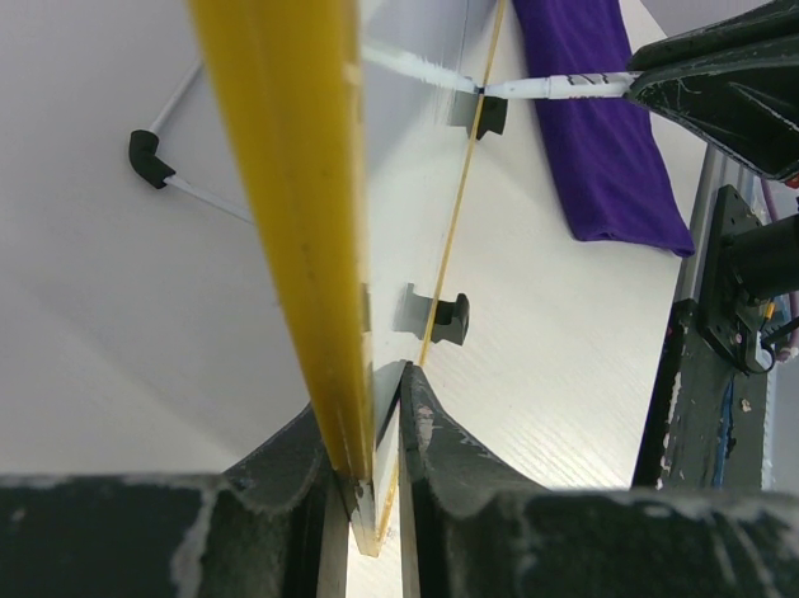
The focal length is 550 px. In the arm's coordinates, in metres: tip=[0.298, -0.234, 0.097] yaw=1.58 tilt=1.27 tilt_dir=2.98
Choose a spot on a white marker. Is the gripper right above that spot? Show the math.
White marker: at (574, 85)
Spot straight below the gripper: (260, 420)
Error right in the picture ~ 0.102 m
Error up in the picture ~ 0.141 m
Picture right, in the arm's axes = (cos(yaw), sin(yaw)) = (cos(1.58), sin(1.58)) = (-0.009, 1.000)
Picture up, in the arm's axes = (-sin(yaw), cos(yaw)) = (-1.000, -0.009)
Move = error right * picture right + error up * picture up = 0.102 * (-0.009, 1.000) + 0.141 * (-1.000, -0.009) = (-0.142, 0.101) m
New position = tip + move = (0.298, -0.234) + (-0.142, 0.101) = (0.156, -0.133) m
Length of the move = sqrt((-0.142)**2 + 0.101**2) = 0.174 m
Lined up (within 0.02 m)? 0.174 >= 0.02, so no
